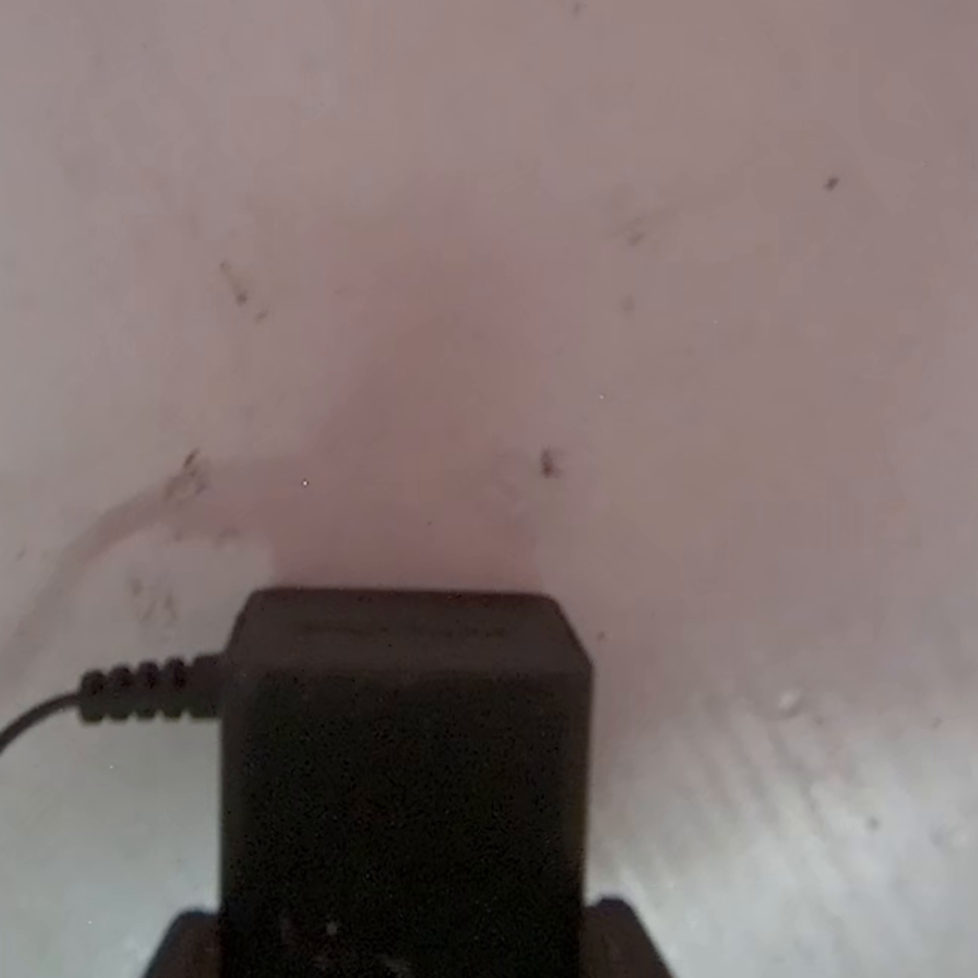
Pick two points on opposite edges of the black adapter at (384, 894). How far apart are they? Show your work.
Real size ≈ 3.2 cm
Edge pixels: (220, 890), (582, 899)
Size in the image = √((582 − 220)² + (899 − 890)²) = 362 px
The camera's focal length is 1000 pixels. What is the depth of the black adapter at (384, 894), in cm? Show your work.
Distance = focal length × real size ÷ size in the image = 1000 × 3.2 ÷ 362 = 8.8 cm
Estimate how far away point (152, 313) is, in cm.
11.4
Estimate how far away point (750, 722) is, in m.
0.114
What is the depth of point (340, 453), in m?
0.114
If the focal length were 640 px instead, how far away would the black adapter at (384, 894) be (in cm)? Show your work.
Distance = focal length × real size ÷ size in the image = 640 × 3.2 ÷ 362 = 5.7 cm
